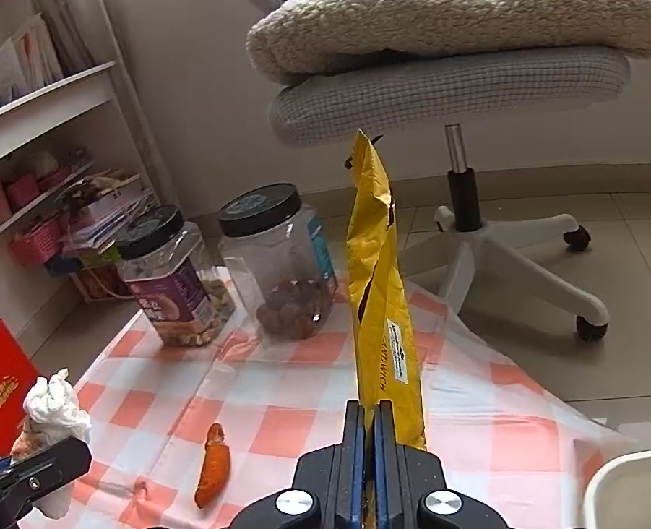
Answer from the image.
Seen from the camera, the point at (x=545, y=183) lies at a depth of 116.6 cm.
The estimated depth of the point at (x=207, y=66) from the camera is 126.2 cm.
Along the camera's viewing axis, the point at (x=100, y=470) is 41.2 cm out.
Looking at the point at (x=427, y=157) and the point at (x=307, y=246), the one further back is the point at (x=427, y=157).
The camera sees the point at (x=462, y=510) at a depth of 7.0 cm.
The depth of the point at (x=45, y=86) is 123.5 cm.
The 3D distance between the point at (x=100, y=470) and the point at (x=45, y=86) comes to 139.1 cm.
